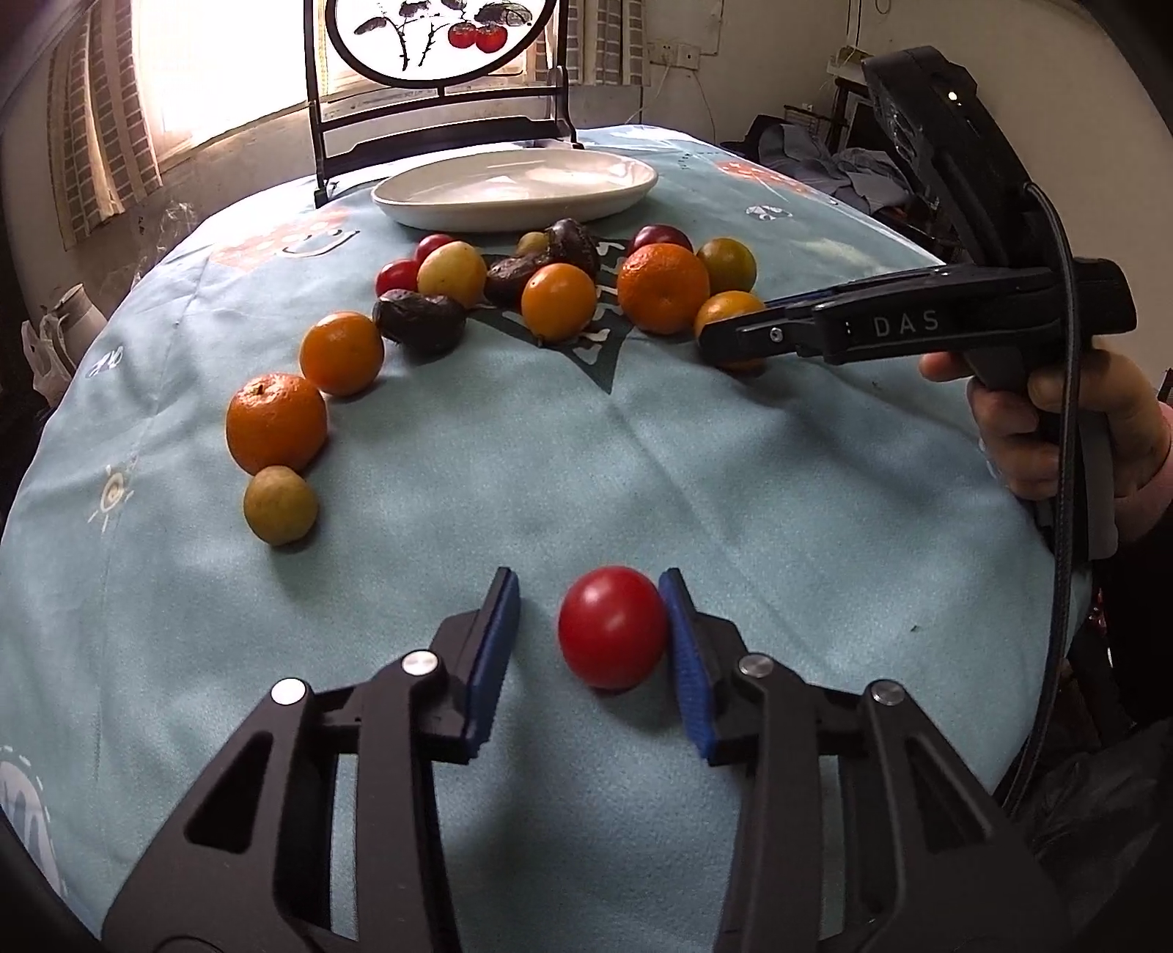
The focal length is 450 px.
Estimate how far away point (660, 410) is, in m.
0.18
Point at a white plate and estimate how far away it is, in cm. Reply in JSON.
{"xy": [503, 190], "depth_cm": 38.0}
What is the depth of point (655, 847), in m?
0.08
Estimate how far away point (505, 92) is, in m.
0.45
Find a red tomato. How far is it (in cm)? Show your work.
Location: (613, 616)
Edges: (558, 628), (668, 628)
Span in the image = 668 - 558 = 110 px
Real span ≈ 2.6 cm
Depth = focal length * real span / span in the image = 450 * 2.6 / 110 = 10.6 cm
